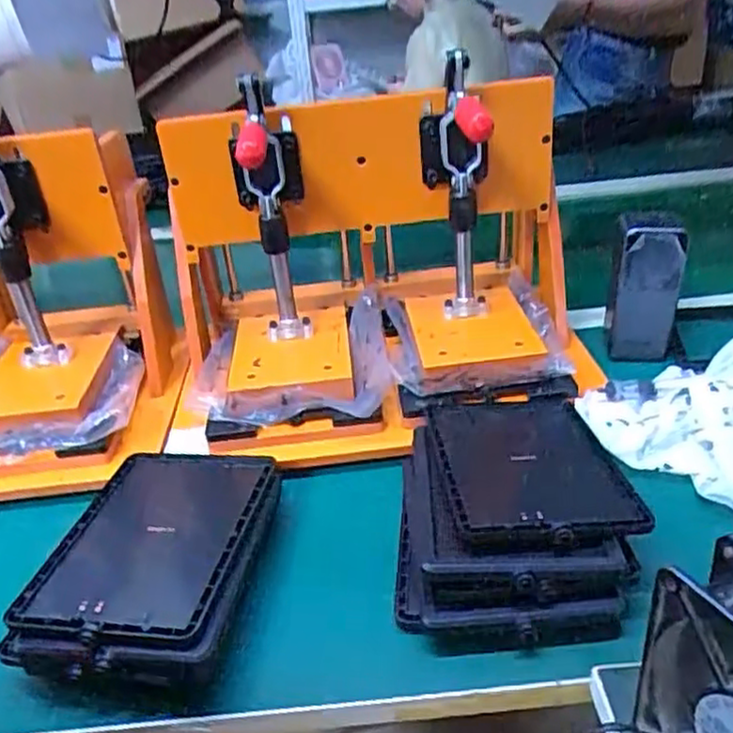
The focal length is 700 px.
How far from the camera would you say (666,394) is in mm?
556

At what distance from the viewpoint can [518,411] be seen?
1.848 ft

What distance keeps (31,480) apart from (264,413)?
0.193 meters

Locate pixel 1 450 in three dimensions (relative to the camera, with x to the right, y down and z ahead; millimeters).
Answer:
(-292, 67, 557)

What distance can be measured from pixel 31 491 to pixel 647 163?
1178 millimetres

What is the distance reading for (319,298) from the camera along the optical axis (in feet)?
2.253

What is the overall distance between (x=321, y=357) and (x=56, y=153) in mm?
273

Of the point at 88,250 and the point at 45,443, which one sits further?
the point at 88,250

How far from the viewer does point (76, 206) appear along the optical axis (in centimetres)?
59.6

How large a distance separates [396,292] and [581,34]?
0.819 meters

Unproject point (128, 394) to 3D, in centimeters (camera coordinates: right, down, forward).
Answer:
(-21.0, 2.4, 61.3)

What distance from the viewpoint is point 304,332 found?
0.625 metres

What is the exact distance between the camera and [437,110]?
1.808ft

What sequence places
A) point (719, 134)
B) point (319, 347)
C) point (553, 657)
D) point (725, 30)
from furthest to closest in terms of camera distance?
point (725, 30) > point (719, 134) > point (319, 347) > point (553, 657)

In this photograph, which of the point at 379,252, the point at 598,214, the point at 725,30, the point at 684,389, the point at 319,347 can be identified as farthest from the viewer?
the point at 725,30

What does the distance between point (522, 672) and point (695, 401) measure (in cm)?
26.4

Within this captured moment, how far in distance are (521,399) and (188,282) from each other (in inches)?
12.52

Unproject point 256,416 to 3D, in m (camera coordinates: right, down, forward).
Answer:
(-0.089, 0.041, 0.564)

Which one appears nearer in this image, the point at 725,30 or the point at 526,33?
the point at 526,33

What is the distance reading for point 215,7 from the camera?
942 millimetres

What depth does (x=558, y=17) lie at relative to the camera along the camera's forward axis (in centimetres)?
113.6

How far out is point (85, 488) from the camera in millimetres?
557

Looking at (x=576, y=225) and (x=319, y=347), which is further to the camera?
(x=576, y=225)
